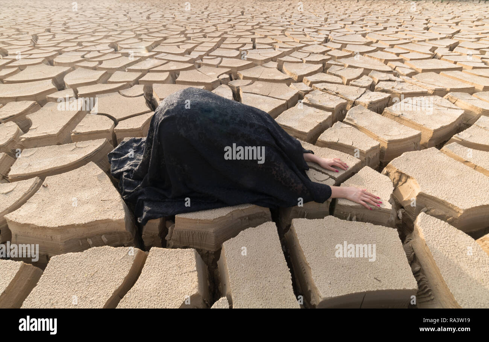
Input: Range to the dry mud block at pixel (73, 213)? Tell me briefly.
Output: Its depth is about 1.2 meters.
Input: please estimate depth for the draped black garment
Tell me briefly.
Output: It's about 1.3 meters away.
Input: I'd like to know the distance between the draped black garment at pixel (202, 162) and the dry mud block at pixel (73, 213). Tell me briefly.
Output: Approximately 0.6 meters.
